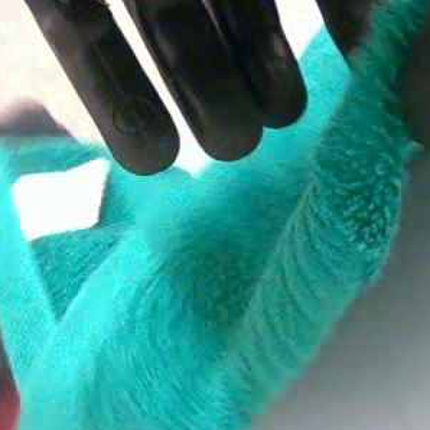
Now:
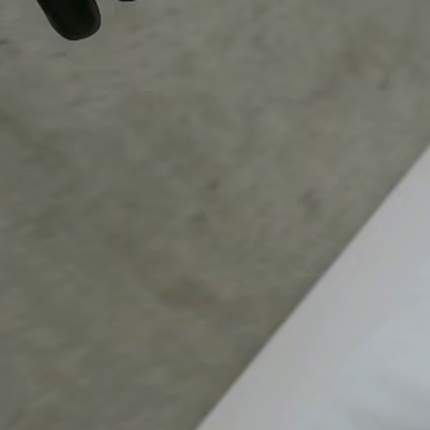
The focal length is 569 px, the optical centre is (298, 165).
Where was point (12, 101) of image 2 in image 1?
out of view
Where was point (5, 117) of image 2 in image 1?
out of view
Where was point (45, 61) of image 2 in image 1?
out of view
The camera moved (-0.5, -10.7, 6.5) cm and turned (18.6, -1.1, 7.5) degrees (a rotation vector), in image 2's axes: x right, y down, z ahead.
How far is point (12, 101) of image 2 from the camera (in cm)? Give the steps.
Match in image 1: out of view, so can't triangulate
Depth by eye ≈ 56.9 cm
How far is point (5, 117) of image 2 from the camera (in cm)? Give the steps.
Match in image 1: out of view, so can't triangulate
Depth by eye ≈ 56.3 cm
